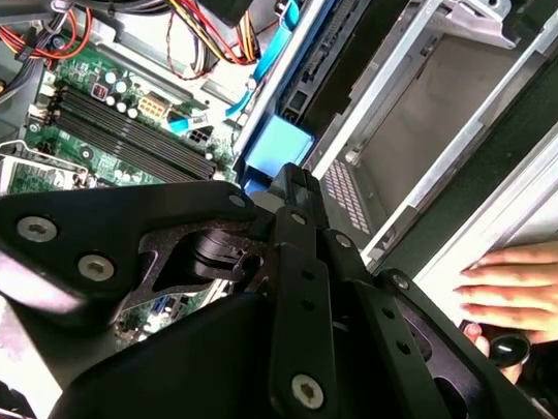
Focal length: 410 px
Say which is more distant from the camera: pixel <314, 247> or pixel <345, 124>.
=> Of pixel <314, 247> and pixel <345, 124>, the more remote from the camera is pixel <345, 124>.
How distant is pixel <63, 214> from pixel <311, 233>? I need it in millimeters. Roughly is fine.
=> The distance separating pixel <311, 233> and pixel <63, 214> is roughly 66 mm.
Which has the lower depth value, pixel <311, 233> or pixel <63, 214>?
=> Looking at pixel <311, 233> and pixel <63, 214>, what sits nearer the lens is pixel <63, 214>.
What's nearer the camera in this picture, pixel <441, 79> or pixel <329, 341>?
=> Checking pixel <441, 79> against pixel <329, 341>, the one with less depth is pixel <329, 341>.
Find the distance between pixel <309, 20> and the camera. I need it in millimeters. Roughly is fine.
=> Pixel <309, 20> is at a depth of 172 mm.
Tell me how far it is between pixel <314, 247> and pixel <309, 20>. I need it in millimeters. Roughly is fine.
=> Measured in 3D, the distance from pixel <314, 247> to pixel <309, 20> is 107 mm.
